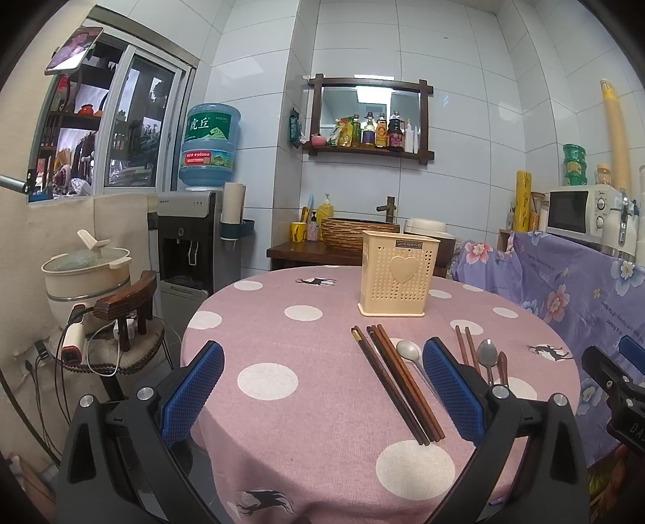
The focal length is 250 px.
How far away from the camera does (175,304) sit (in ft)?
3.258

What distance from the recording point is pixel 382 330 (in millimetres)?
393

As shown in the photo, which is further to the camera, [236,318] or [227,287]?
[227,287]

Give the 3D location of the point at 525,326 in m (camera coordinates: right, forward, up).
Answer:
(0.450, 0.405, -0.125)

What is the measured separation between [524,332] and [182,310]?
122.8 centimetres

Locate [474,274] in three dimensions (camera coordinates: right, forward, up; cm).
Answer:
(62.5, 88.7, -1.8)

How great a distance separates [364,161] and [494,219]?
897 millimetres

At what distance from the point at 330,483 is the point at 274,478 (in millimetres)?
43

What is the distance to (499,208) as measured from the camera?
123.5cm

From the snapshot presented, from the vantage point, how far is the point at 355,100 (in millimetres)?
1267

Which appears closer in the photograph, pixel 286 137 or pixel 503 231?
pixel 286 137

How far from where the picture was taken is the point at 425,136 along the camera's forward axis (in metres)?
1.209

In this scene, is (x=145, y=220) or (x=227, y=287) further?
(x=145, y=220)

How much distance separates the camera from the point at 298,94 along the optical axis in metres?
1.152

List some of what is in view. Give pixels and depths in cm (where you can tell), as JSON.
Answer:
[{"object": "pot", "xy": [87, 265]}, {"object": "chair", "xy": [121, 319], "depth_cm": 38.0}, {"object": "cream perforated utensil holder", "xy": [397, 279], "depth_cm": 44.3}, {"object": "water dispenser", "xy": [190, 245]}, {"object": "sink cabinet", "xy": [319, 249], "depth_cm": 113.7}, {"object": "pale spoon", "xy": [408, 351], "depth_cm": 31.8}]

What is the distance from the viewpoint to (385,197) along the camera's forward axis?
1.376m

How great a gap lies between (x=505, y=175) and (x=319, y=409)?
167.5 cm

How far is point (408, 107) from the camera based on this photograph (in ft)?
3.989
